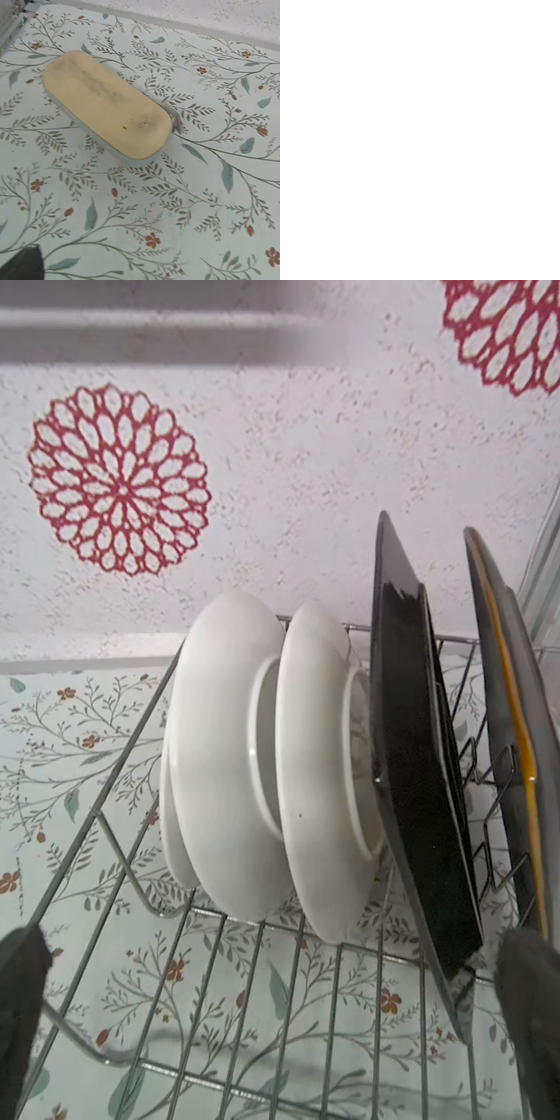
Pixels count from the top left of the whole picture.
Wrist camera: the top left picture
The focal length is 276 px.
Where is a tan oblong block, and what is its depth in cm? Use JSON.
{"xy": [107, 106], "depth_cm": 32.3}
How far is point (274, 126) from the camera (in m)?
0.389
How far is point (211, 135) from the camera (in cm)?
36.8
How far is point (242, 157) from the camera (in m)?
0.354
